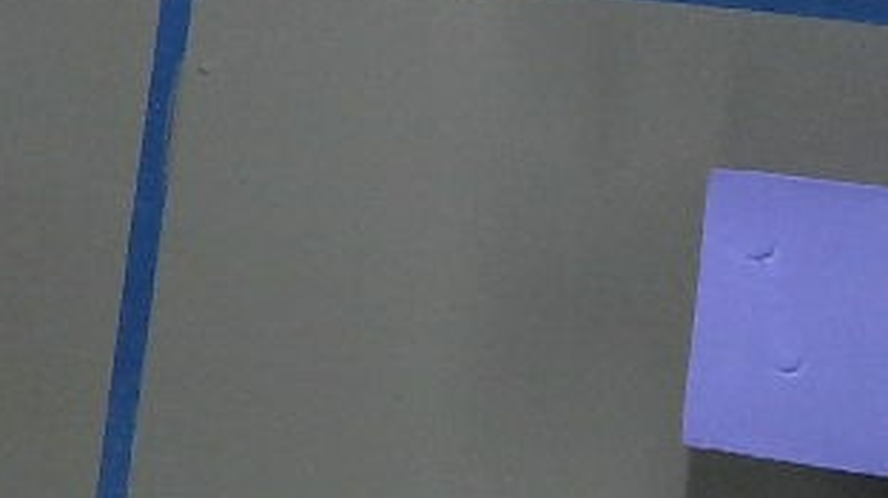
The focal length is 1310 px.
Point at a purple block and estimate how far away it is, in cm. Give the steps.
Pixel: (838, 340)
Endpoints: (826, 464), (854, 187)
Apparent size = √((854 - 826)² + (464 - 187)²) = 278 px
Real size ≈ 5.9 cm
Distance = focal length × real size / apparent size = 1310 × 5.9 / 278 = 27.8 cm
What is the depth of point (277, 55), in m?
0.370
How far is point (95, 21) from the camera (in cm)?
38.2
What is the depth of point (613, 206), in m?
0.349
